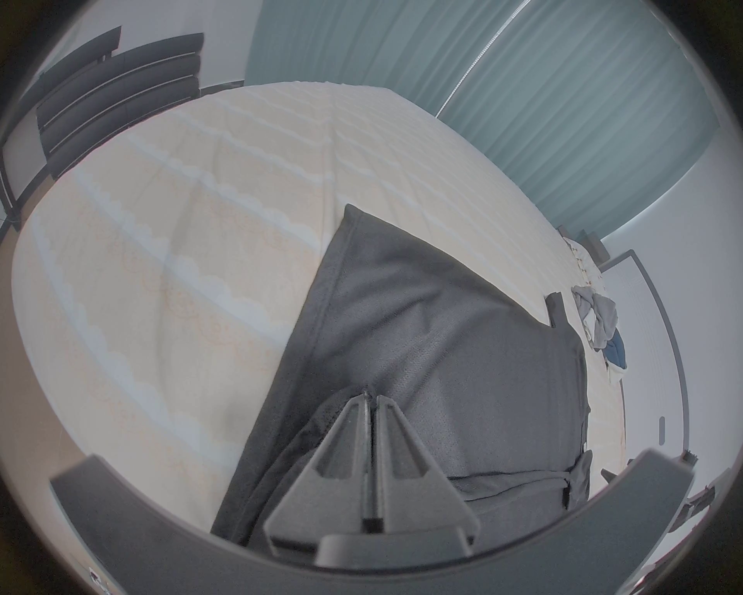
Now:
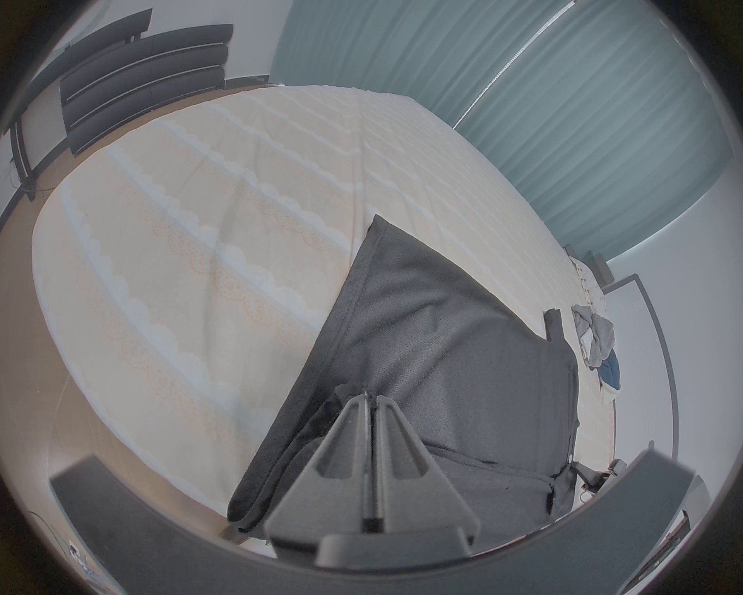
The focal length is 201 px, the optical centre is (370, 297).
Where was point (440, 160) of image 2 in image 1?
[422, 146]
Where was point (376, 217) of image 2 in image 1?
[348, 207]
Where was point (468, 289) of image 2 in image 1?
[462, 279]
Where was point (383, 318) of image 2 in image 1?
[362, 324]
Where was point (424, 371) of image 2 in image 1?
[417, 381]
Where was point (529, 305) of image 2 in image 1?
[529, 291]
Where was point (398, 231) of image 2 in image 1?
[375, 220]
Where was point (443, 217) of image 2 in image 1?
[428, 203]
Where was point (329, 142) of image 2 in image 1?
[297, 135]
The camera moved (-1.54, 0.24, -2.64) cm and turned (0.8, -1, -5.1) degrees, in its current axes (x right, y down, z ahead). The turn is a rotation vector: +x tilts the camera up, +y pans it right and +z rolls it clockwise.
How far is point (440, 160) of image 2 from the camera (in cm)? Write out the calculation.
In image 1: (422, 146)
Lens distortion: too large to triangulate
Depth by eye ≈ 43.2 cm
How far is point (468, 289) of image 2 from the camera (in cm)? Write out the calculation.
In image 1: (462, 279)
Lens distortion: small
Without the rotation = (462, 279) rotated by (-0.8, 1, 5.1) degrees = (467, 290)
Parallax in x = 467 - 468 = -1 px, too small to triangulate
Depth by eye ≈ 22.9 cm
